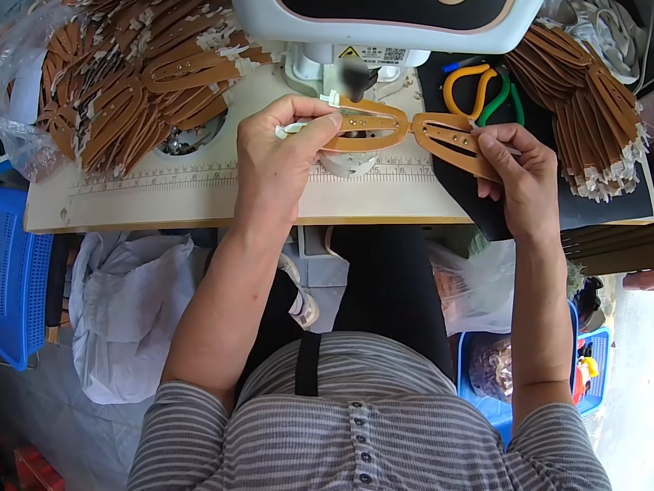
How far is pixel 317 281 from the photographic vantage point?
1.01 metres

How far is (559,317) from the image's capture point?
0.25 metres

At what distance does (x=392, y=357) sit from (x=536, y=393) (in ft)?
0.64

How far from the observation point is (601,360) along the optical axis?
1.02 m

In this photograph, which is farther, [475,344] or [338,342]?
[475,344]

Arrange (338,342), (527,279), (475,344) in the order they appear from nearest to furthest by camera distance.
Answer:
(527,279) < (338,342) < (475,344)

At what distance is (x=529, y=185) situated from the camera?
0.698 ft

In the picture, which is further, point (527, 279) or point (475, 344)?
point (475, 344)

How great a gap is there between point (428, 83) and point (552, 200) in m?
0.19

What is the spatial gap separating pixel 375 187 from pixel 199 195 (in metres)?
0.18

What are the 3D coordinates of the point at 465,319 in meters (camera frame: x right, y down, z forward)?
(0.382, 0.207, 0.778)

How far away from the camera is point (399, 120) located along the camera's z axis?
24.4 cm

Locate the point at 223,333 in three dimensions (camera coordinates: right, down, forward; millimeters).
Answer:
(-91, 77, 252)

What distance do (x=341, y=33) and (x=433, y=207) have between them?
0.762 ft

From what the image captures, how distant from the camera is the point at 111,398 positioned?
1.414 feet

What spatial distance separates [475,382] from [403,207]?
861 mm

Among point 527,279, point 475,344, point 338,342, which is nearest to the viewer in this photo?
point 527,279

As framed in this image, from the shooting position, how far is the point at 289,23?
0.245 feet

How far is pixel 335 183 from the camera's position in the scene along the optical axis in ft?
0.94

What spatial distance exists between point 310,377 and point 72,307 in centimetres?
56.0

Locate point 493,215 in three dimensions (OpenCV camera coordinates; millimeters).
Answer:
(165, -29, 275)

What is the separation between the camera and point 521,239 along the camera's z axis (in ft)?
0.82
